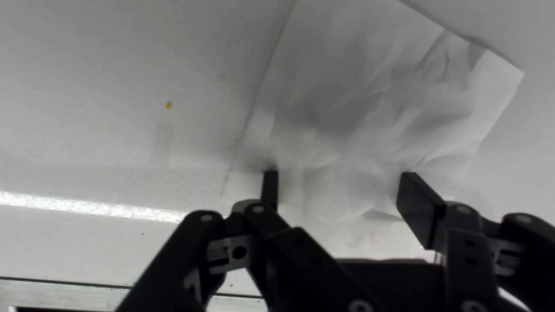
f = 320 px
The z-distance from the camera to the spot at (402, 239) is 18.7 centimeters.
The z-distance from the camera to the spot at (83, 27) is 13.8 centimeters.
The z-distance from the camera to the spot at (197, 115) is 15.5 centimeters.
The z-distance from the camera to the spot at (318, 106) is 15.8 centimeters.
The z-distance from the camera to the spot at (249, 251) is 11.8 centimeters.
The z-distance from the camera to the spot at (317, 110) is 15.8 centimeters.
